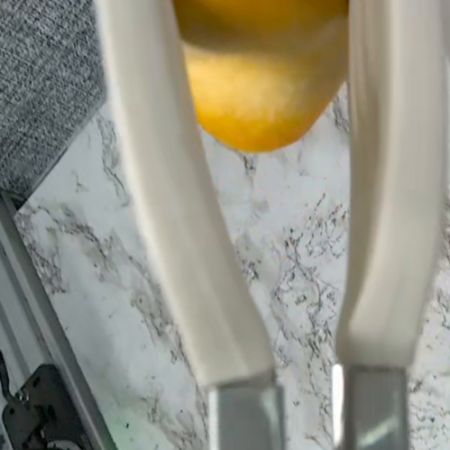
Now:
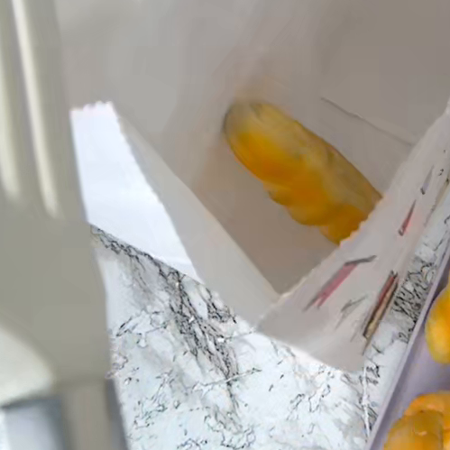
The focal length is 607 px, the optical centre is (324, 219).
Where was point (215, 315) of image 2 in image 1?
[447, 205]
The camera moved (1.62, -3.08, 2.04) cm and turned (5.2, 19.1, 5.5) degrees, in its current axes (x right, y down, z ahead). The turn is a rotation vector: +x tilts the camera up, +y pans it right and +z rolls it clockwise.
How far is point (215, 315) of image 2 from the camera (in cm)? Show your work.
In image 1: (447, 205)
Lens distortion: small, but non-square pixels can throw off triangulation
Depth by eye ≈ 39.8 cm
